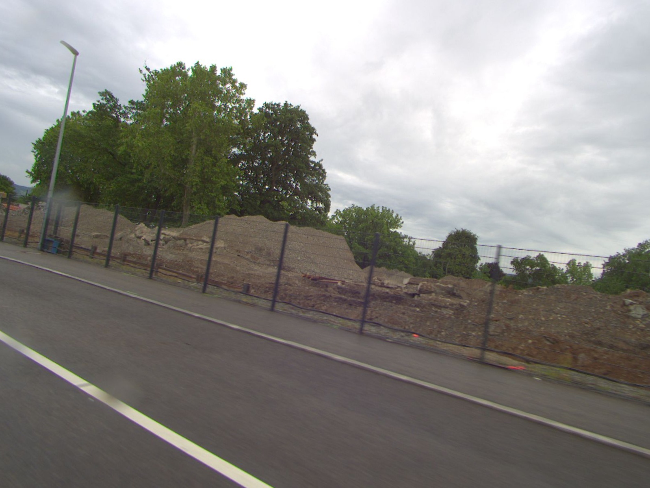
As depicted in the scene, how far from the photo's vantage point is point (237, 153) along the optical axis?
60102mm

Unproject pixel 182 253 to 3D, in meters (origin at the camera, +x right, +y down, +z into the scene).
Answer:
(-10.58, 0.71, 30.65)

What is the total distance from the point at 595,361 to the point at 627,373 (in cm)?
88

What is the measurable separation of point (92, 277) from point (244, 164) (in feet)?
191

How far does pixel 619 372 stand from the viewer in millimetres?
10970

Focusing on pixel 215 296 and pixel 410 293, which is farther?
pixel 410 293

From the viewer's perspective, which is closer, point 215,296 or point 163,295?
point 163,295

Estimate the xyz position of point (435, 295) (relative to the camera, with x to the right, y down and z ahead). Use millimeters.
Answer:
(5794, 2596, 20567)

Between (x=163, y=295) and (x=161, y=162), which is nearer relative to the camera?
(x=163, y=295)

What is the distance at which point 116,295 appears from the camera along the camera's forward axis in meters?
9.18

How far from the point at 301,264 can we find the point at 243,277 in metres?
11.5

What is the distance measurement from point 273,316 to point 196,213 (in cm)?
3816

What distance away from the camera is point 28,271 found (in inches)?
433

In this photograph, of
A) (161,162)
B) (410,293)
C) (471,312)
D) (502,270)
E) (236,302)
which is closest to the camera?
(502,270)

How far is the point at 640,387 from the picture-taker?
34.2 ft

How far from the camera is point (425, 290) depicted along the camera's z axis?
20.8 m

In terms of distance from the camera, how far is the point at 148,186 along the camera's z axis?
5333 centimetres

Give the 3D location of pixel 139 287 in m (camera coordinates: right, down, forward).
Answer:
(-4.71, 1.08, 10.54)

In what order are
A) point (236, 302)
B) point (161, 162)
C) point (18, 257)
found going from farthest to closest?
point (161, 162), point (18, 257), point (236, 302)

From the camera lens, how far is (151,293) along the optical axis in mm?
9912

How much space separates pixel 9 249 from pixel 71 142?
47346mm

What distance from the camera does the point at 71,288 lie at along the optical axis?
9181mm

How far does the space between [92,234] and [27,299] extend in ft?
106
